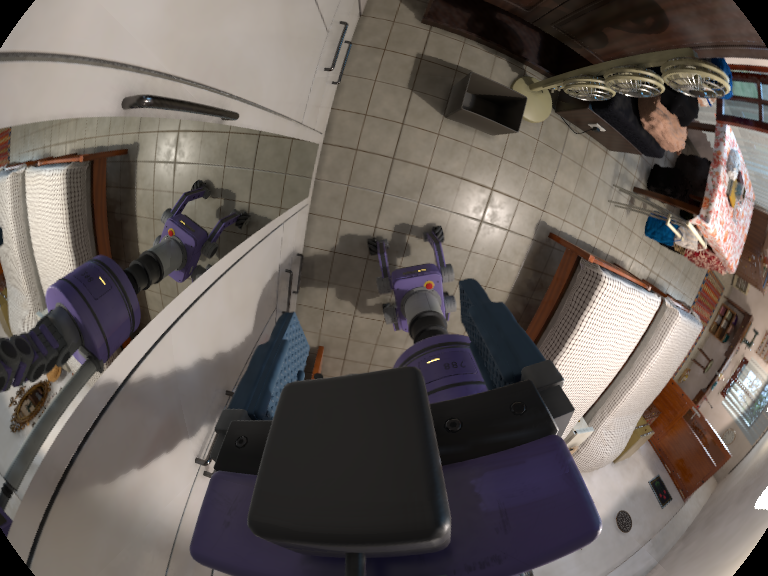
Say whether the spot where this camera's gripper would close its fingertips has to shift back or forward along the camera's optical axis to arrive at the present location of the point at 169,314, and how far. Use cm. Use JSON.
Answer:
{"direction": "forward", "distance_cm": 18.8}

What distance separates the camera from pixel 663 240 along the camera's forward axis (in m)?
1.100

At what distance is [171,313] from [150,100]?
0.324 metres

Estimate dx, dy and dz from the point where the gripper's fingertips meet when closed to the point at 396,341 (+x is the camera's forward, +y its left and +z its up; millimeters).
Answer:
(1720, -90, -357)

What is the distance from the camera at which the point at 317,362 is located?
1705 millimetres

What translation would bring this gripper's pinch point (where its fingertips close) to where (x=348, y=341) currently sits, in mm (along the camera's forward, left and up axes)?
(1705, 244, -355)

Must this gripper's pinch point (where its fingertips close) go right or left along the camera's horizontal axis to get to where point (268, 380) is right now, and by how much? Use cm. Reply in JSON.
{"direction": "left", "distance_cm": 4.6}

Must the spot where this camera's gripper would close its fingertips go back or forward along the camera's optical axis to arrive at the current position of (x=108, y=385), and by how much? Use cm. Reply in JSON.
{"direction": "forward", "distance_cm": 4.0}

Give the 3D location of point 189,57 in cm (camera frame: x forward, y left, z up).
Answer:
(19.8, 25.4, 30.1)

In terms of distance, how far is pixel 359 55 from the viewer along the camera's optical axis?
3.476 feet

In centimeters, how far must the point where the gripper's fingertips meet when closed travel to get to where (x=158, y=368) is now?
40.9

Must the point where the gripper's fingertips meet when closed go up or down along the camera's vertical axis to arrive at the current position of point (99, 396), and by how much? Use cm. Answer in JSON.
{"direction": "down", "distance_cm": 11.3}

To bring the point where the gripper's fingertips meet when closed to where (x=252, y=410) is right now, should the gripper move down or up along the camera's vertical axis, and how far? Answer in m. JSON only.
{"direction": "down", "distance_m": 0.030}

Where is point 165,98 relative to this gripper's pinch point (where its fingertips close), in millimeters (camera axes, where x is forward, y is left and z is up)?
(16, 231, 219)

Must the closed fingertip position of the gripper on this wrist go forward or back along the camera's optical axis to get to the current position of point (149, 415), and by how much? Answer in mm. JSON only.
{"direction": "forward", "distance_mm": 127}

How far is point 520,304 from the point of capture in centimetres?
178.6

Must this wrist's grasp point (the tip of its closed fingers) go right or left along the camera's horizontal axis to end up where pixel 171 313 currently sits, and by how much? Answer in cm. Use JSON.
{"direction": "left", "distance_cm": 34.5}

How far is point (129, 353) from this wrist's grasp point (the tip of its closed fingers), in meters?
0.358

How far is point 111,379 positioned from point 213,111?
381 mm
